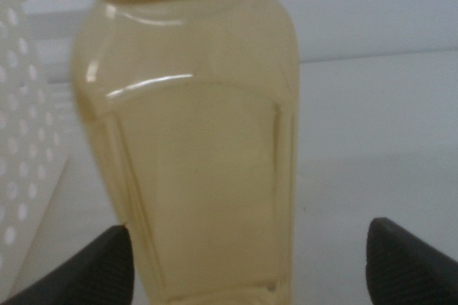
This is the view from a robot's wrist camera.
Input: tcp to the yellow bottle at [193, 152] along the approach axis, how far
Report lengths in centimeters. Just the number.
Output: 15.7
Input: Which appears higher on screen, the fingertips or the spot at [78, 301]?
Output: the fingertips
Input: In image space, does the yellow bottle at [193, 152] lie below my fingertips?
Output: no
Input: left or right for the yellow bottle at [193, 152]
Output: left
